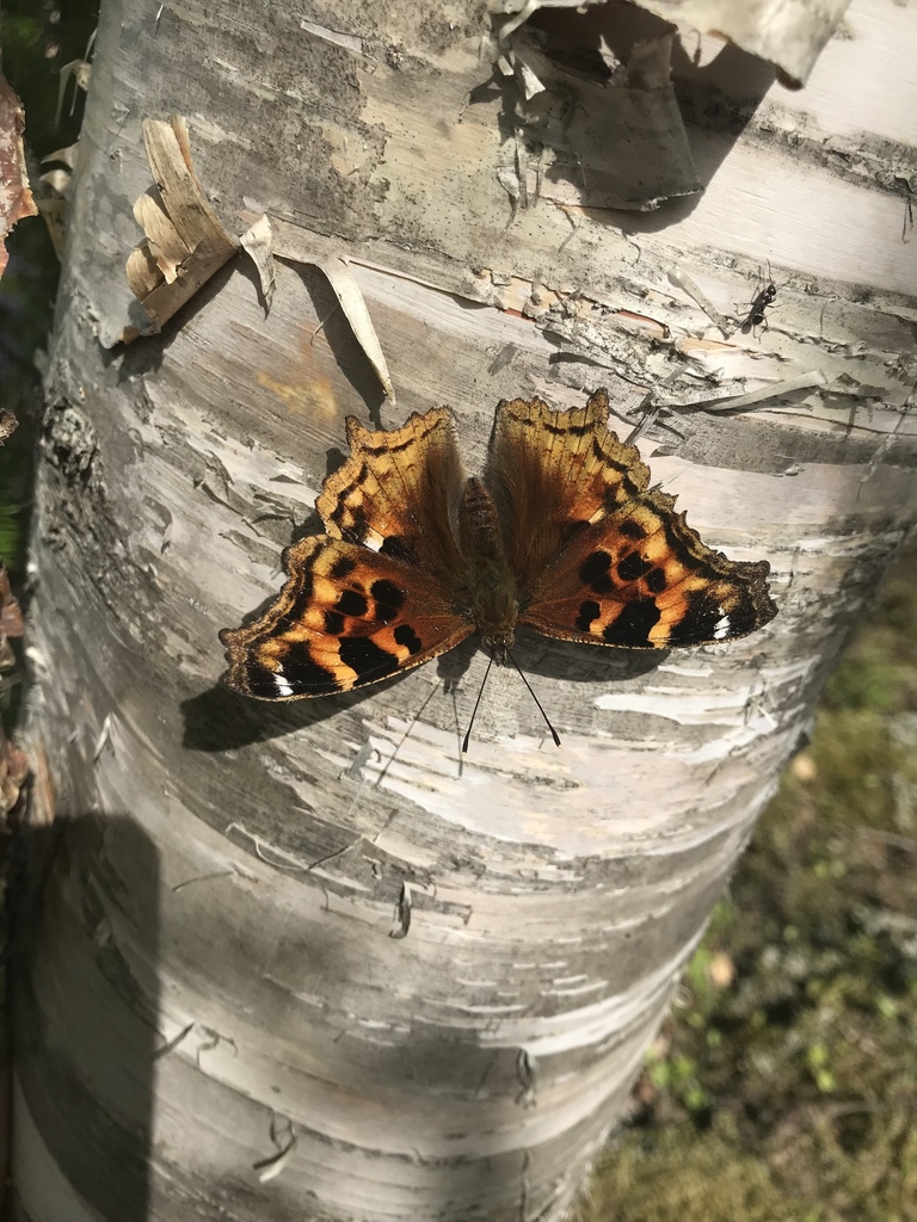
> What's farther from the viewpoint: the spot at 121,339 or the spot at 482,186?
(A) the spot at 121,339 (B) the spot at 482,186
(A)
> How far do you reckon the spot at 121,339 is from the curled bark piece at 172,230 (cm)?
1.5 centimeters.
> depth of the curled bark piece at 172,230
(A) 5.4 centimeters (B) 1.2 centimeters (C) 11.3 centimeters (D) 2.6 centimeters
(C)
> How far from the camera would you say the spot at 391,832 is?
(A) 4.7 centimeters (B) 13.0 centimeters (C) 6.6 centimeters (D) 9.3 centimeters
(B)
